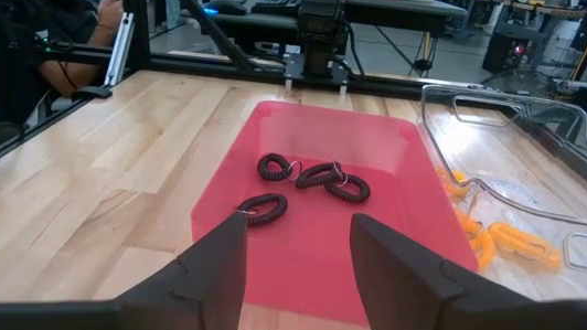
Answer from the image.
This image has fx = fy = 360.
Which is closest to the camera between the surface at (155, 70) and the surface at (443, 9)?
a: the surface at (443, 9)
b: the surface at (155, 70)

b: the surface at (155, 70)

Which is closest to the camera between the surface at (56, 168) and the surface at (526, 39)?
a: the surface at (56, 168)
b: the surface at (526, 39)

a: the surface at (56, 168)

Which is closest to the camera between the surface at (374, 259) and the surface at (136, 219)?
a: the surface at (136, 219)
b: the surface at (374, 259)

b: the surface at (374, 259)

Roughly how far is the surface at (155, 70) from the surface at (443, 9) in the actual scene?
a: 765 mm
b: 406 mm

a: 765 mm

